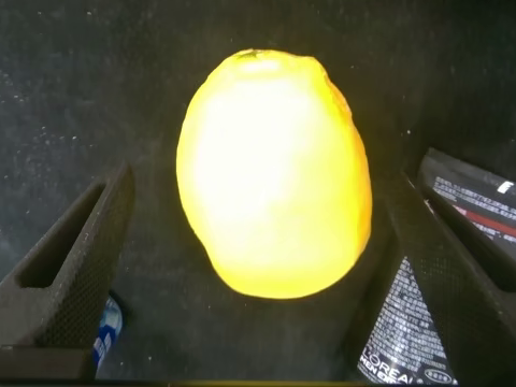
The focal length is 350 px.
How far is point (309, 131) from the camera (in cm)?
8.6
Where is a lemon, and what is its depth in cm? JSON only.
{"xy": [273, 178], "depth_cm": 9.0}
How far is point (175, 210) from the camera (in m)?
0.156
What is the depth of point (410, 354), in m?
0.141
